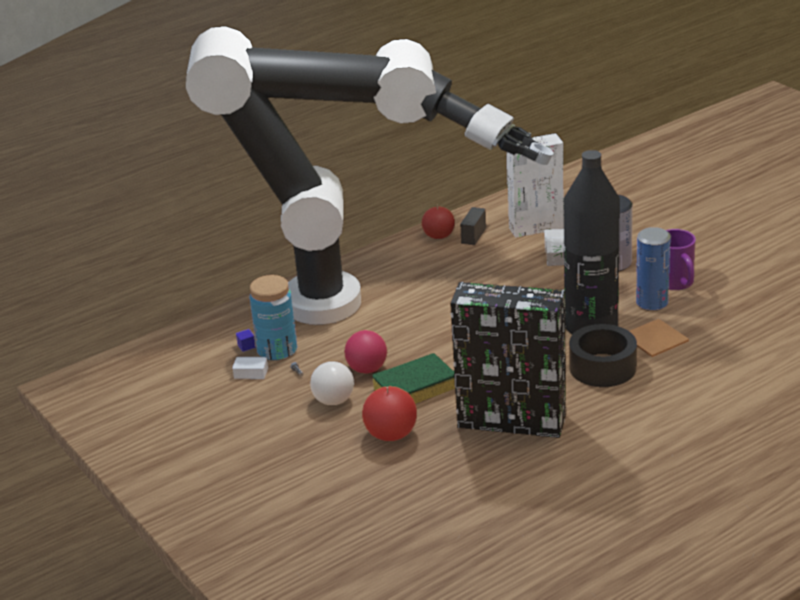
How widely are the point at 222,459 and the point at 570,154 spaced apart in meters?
2.476

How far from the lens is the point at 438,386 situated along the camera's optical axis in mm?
2342

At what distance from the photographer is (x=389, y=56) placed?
2.472m

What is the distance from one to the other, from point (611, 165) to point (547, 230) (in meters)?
0.328

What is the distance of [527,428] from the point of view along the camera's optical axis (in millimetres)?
2245

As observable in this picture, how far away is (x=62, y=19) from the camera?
219.57 inches

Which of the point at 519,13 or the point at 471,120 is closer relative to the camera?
the point at 471,120

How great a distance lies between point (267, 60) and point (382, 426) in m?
0.601

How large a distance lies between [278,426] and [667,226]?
863mm

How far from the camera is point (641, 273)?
2483 millimetres

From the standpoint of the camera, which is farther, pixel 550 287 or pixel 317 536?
pixel 550 287

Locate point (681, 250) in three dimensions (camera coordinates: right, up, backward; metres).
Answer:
(0.467, 0.082, -2.522)

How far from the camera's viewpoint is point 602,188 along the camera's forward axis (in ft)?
7.652

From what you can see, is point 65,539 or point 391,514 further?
point 65,539

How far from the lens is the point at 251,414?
7.683 ft

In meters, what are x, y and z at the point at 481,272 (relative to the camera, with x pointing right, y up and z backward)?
(0.142, 0.048, -2.655)

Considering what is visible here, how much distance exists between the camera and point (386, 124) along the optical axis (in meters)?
4.765
